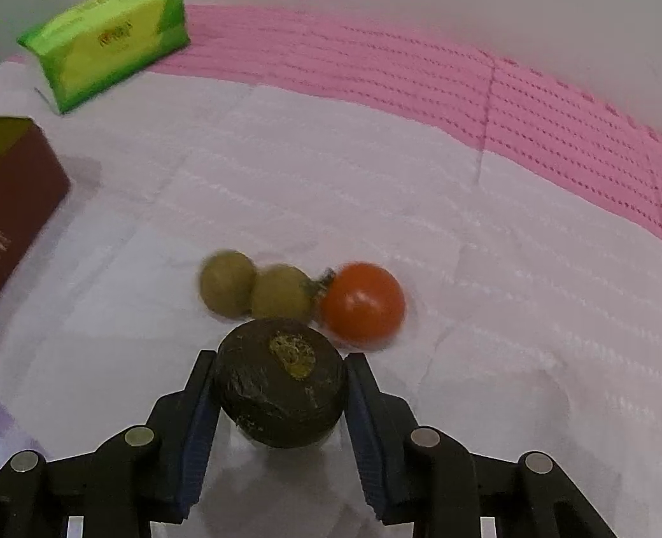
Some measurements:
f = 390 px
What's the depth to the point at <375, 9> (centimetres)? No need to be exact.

31

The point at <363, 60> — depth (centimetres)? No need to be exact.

28

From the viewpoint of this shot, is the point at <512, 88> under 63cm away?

yes

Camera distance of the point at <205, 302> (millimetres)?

153

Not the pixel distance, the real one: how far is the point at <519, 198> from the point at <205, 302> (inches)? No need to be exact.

7

